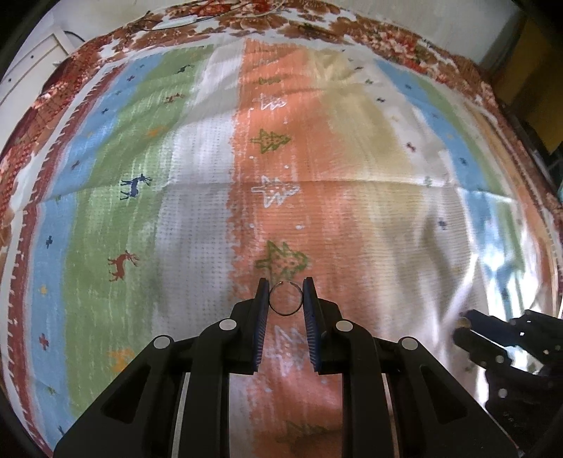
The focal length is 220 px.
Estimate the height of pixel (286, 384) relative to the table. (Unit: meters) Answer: 0.000
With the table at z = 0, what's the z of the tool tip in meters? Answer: 0.030
